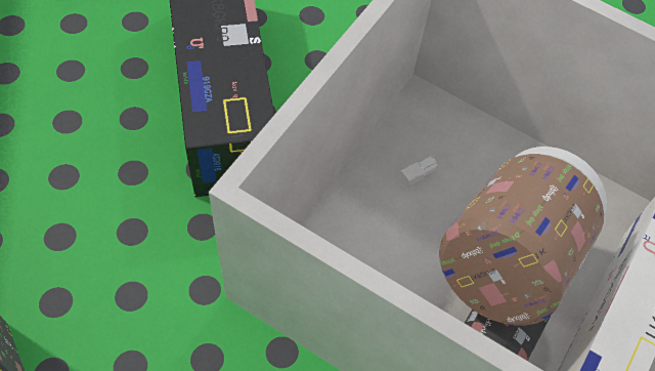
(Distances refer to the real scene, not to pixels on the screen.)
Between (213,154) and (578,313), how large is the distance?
0.327m

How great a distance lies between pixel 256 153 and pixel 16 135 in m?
0.302

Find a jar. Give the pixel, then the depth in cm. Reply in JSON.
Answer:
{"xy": [524, 236], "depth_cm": 48.1}

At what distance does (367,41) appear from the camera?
55.5cm

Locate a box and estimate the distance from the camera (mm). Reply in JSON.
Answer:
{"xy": [217, 65], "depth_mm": 637}

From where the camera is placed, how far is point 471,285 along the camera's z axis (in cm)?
52.5

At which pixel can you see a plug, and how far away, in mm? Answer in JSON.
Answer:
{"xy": [418, 171], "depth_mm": 669}

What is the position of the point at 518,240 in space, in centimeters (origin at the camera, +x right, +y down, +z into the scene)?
(12.2, 3.5, 48.2)

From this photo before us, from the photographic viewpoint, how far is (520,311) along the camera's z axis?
511 millimetres

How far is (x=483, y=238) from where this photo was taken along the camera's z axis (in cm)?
49.7

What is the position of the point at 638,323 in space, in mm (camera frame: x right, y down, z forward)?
(215, 95, 517)

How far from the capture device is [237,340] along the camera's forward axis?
59.8cm

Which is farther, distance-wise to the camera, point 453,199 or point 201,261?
point 453,199

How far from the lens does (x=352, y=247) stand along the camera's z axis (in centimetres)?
64.2

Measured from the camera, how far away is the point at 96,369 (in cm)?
58.1

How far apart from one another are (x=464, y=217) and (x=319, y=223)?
0.570 feet

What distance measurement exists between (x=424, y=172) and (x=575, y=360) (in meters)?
0.211

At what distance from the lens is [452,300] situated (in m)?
0.622

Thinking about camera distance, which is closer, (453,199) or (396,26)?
(396,26)
